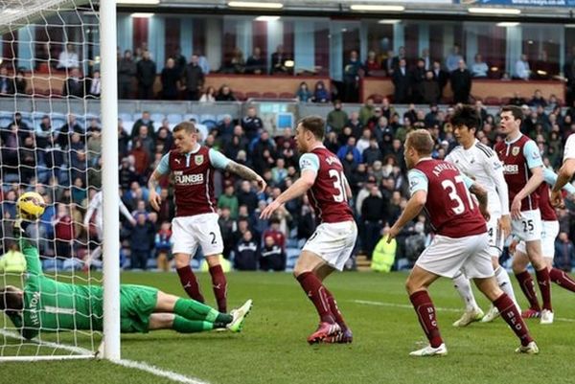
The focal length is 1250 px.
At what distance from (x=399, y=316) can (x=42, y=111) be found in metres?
18.8

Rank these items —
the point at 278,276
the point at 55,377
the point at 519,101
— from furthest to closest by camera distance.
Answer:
the point at 519,101
the point at 278,276
the point at 55,377

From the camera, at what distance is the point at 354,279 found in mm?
25266

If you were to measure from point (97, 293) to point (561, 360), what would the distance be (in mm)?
4190

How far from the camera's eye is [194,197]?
13.9 metres

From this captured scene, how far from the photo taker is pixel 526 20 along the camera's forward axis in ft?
134

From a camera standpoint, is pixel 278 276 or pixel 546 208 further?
pixel 278 276

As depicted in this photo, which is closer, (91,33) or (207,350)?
(207,350)

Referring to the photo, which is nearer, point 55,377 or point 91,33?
point 55,377

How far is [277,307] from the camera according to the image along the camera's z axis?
16906mm

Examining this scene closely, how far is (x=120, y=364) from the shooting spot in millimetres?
10062

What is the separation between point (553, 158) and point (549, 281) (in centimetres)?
1882

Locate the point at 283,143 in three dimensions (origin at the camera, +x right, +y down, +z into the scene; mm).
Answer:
(-111, -1259, 32125)

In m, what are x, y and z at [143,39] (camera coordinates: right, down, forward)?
(-4.33, -4.57, 37.41)

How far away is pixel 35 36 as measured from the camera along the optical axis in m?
30.2

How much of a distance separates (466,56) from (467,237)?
3077 centimetres

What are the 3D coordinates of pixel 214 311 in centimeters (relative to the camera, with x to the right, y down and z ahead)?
(-71, 116, 1206)

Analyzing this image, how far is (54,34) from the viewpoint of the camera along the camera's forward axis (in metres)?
31.6

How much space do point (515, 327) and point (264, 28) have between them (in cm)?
2895

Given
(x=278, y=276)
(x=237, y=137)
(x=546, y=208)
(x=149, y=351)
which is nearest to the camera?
(x=149, y=351)

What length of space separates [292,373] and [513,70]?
3252cm

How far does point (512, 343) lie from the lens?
11.9 meters

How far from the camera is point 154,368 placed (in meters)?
9.75
